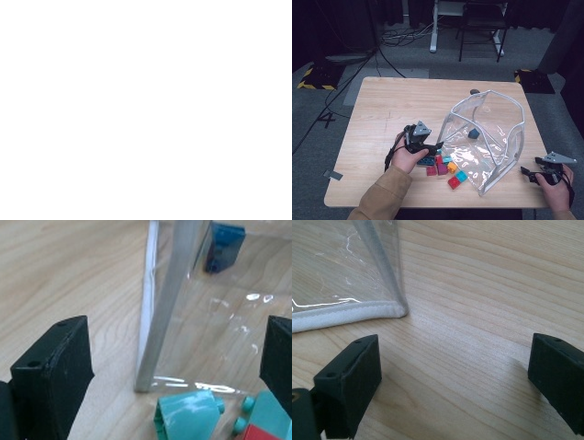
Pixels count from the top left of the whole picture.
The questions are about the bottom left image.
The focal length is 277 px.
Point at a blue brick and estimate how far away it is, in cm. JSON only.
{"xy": [222, 247], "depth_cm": 22.9}
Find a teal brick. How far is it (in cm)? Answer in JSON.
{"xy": [187, 427], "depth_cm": 13.1}
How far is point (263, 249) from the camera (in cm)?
28.1
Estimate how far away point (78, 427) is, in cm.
15.8
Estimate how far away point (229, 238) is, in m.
0.227
